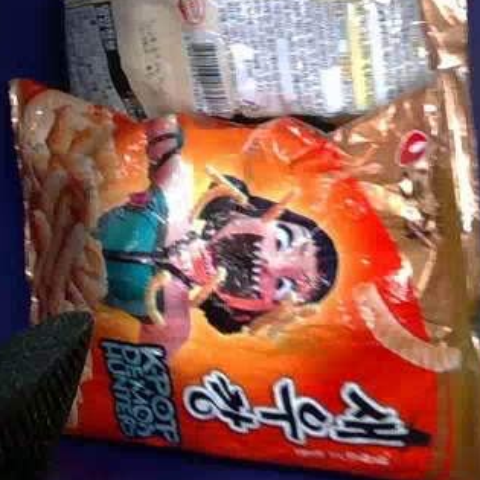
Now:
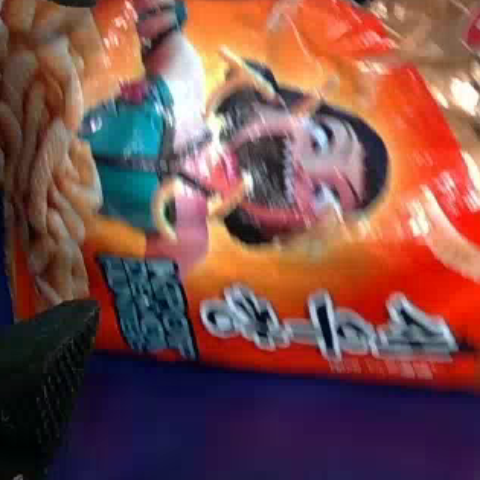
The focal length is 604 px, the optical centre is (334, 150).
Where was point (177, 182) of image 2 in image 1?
[167, 273]
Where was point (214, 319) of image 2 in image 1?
[194, 402]
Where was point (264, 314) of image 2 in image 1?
[237, 399]
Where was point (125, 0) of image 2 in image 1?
[140, 131]
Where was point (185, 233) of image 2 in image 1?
[171, 321]
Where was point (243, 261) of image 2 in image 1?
[218, 348]
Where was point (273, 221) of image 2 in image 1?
[242, 309]
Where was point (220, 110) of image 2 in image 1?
[203, 214]
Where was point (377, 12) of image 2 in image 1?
[334, 138]
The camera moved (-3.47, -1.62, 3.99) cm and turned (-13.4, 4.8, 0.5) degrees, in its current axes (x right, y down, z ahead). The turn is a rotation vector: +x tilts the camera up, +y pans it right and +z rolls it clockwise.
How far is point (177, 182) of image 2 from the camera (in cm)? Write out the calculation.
Same point in image 1: (167, 273)
Lens distortion: small
With the camera's turn undone = (167, 273) rotated by (13.4, -4.8, -0.5) degrees = (115, 133)
Parallax in x = 115 - 177 = -62 px
Pixels from centre = 115 - 334 = -219 px
Depth = (focal length * move right - pixels from centre * move ahead) / parallax = (604 * (-3.47) - (-219) * 3.99) / (-62) = (-2095.88 - (-873.81)) / (-62) = -1222.07 / (-62) = 19.7 cm
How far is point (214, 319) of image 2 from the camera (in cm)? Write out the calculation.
Same point in image 1: (194, 402)
Lens distortion: small
With the camera's turn undone = (194, 402) rotated by (13.4, -4.8, -0.5) degrees = (152, 253)
Parallax in y = 253 - 319 = -66 px
Pixels from centre = 253 - 150 = 103 px
Depth = (focal length * move down - pixels from centre * move ahead) / parallax = (604 * (-1.62) - 103 * 3.99) / (-66) = (-978.48 - 410.97) / (-66) = -1389.45 / (-66) = 21.1 cm
